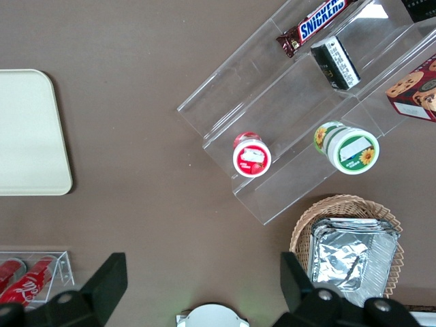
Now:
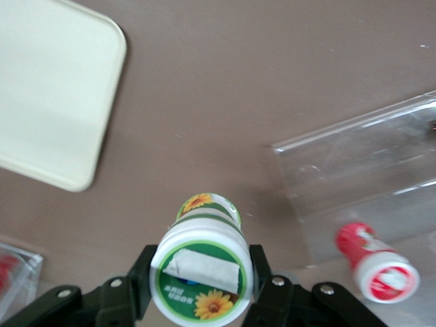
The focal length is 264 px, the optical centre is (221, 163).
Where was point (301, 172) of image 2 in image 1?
[209, 117]
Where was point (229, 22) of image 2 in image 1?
[107, 35]
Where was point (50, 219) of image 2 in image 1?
[60, 222]
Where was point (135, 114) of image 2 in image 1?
[78, 124]
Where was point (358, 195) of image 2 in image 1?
[261, 116]
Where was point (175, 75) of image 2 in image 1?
[91, 87]
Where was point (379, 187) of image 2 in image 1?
[274, 103]
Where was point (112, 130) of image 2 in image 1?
[70, 142]
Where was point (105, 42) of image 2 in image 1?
[38, 85]
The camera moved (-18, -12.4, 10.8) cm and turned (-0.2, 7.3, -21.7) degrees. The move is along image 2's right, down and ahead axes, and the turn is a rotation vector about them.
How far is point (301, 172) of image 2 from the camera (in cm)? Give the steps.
Match in image 1: (209, 117)
Lens distortion: small
Corrected for the turn = (209, 117) rotated by (0.2, -7.3, 21.7) degrees = (194, 108)
Disparity in x = 194 - 301 = -107 px
Pixels from centre = 194 - 221 = -27 px
Depth = (focal length * move right - pixels from centre * move ahead) / disparity = (264 * (-18) - (-27) * 10.8) / (-107) = (-4752 - (-291.6)) / (-107) = -4460.4 / (-107) = 41.7 cm
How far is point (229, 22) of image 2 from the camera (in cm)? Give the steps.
Match in image 1: (107, 35)
Lens distortion: small
Corrected for the turn = (107, 35) rotated by (0.2, -7.3, 21.7) degrees = (126, -14)
Disparity in x = 126 - 229 = -103 px
Pixels from centre = 126 - 221 = -95 px
Depth = (focal length * move right - pixels from centre * move ahead) / disparity = (264 * (-18) - (-95) * 10.8) / (-103) = (-4752 - (-1026)) / (-103) = -3726 / (-103) = 36.2 cm
